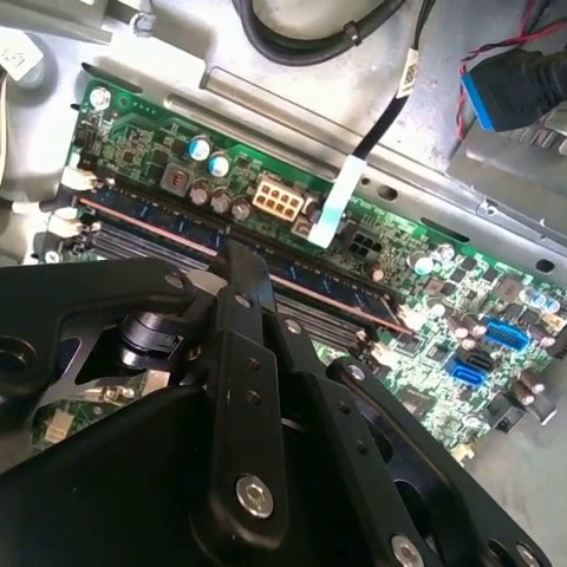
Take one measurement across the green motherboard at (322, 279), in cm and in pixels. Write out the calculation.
True size ≈ 23.9 cm
Endpoints: (70, 156), (540, 386)
Apparent size = √((540 − 70)² + (386 − 156)²) = 523 px
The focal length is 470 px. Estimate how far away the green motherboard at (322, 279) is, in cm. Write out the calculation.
Distance from the camera = focal length × true size ÷ apparent size = 470 × 23.9 ÷ 523 = 21.5 cm
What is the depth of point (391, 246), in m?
0.204
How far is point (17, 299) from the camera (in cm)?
8.0
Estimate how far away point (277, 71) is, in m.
0.189
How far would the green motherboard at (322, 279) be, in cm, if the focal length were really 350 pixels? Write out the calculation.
Distance from the camera = focal length × true size ÷ apparent size = 350 × 23.9 ÷ 523 = 16.0 cm
